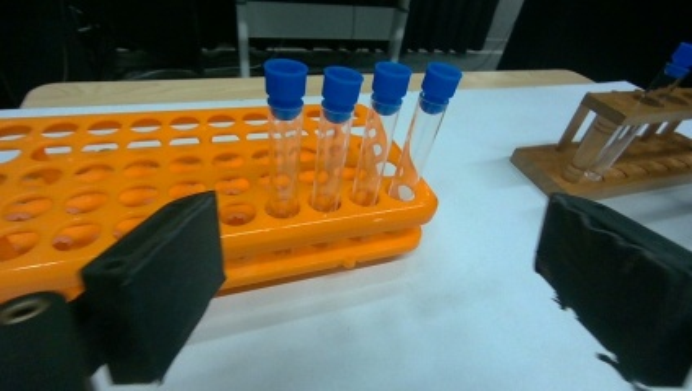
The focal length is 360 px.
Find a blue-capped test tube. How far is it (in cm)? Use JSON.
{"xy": [443, 75], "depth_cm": 15.6}
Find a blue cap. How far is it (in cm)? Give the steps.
Position in the image: (284, 70)
Edge pixels: (285, 59), (285, 119)
Apparent span = 119 - 59 = 60 px
Real span: about 2.3 cm
Distance = focal length * real span / apparent span = 360 * 2.3 / 60 = 13.8 cm
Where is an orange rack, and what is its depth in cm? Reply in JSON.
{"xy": [97, 166], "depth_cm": 19.0}
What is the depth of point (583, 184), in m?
0.297
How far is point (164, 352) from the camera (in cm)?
6.7
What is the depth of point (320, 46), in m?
2.164
